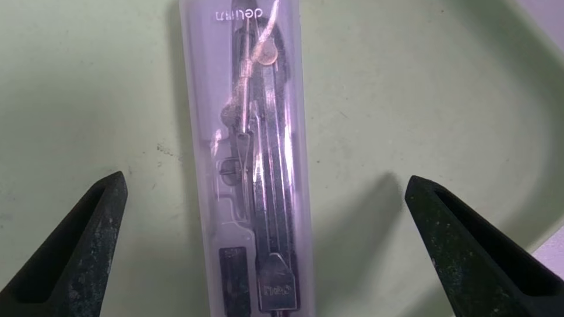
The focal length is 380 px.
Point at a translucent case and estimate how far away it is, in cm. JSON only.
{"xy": [240, 22], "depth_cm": 11.4}
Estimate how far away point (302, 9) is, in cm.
12.4
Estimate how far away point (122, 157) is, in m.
0.13
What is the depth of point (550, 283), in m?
0.08
